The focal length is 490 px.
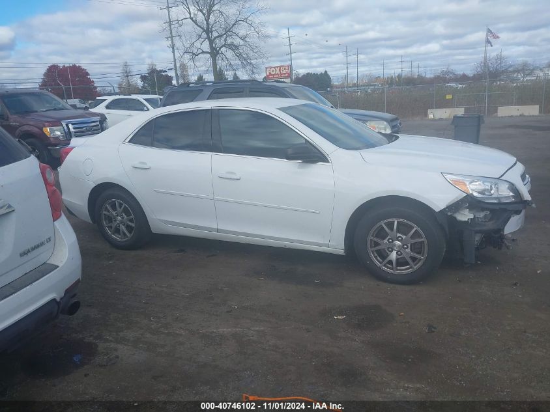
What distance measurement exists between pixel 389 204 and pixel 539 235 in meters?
2.53

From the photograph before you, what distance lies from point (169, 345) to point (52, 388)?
843mm

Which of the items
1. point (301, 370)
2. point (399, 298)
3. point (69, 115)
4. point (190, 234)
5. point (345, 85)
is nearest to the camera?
point (301, 370)

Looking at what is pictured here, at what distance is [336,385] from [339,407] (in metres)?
0.21

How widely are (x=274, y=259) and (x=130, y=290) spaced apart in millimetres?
1569

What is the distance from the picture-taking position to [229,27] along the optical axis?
110 ft

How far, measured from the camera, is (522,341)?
11.8 feet

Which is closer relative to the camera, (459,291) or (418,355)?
(418,355)

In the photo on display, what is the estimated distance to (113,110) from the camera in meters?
16.4

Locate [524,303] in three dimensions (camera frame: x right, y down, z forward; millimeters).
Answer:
(2122, 830, 4174)

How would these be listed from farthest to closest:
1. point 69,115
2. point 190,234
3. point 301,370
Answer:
point 69,115 → point 190,234 → point 301,370

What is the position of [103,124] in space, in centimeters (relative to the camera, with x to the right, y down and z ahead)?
(-457, -217, 1309)

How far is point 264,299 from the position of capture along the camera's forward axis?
4461mm

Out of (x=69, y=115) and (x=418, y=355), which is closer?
(x=418, y=355)

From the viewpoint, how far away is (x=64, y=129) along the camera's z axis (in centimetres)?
1144

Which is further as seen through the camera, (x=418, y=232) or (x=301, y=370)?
(x=418, y=232)

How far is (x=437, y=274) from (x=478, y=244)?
485 millimetres

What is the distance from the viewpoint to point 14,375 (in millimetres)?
3419

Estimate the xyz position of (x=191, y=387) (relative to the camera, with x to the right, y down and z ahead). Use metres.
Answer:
(-0.54, 1.18, 3.18)

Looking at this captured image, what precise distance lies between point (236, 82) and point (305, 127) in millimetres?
4937

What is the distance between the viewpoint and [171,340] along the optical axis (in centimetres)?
380

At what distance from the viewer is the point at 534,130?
18.1m

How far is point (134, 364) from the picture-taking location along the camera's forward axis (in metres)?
3.48
